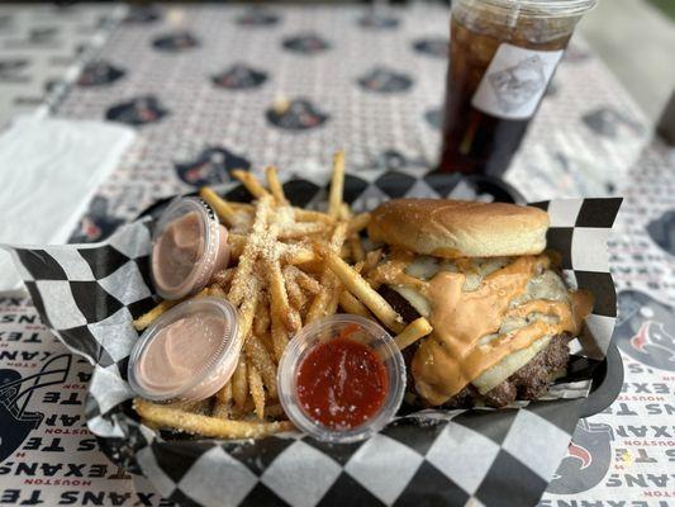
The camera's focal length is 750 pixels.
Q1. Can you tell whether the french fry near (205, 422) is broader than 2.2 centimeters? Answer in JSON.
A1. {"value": false}

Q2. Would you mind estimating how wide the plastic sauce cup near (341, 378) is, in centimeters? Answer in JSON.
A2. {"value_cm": 6.6}

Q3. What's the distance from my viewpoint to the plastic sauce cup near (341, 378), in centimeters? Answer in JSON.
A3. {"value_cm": 38.9}

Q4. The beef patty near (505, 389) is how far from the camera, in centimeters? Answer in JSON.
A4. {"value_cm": 38.6}

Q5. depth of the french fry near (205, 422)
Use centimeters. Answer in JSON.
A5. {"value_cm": 37.1}

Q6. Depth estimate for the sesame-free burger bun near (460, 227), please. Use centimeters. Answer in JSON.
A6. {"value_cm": 41.1}

